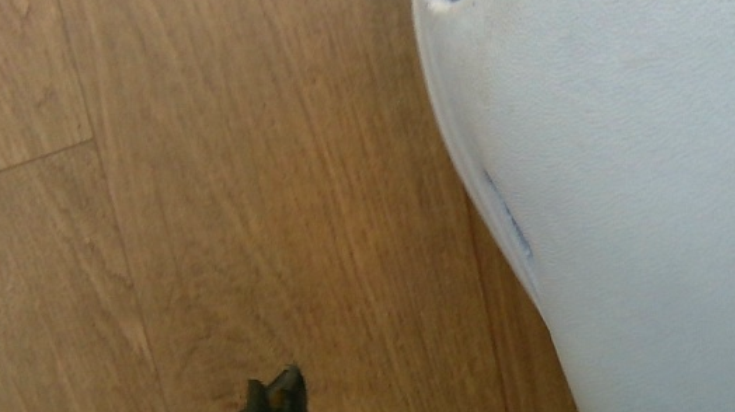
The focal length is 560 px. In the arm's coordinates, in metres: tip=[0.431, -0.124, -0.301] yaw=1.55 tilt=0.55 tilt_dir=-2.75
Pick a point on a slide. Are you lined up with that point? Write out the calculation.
Slide: at (664, 175)
Where the gripper would land: (481, 348)
Error right in the picture: about 0.028 m
Error up in the picture: about 0.035 m
Picture right, in the arm's axes = (cos(yaw), sin(yaw)) = (cos(1.55), sin(1.55)) = (0.021, 1.000)
Picture up, in the arm's axes = (-sin(yaw), cos(yaw)) = (-1.000, 0.021)
Move = error right * picture right + error up * picture up = 0.028 * (0.021, 1.000) + 0.035 * (-1.000, 0.021) = (-0.034, 0.029) m
New position = tip + move = (0.431, -0.124) + (-0.034, 0.029) = (0.397, -0.095) m
Length of the move = sqrt((-0.034)^2 + 0.029^2) = 0.045 m
Lined up (within 0.02 m)? 0.045 >= 0.02, so no
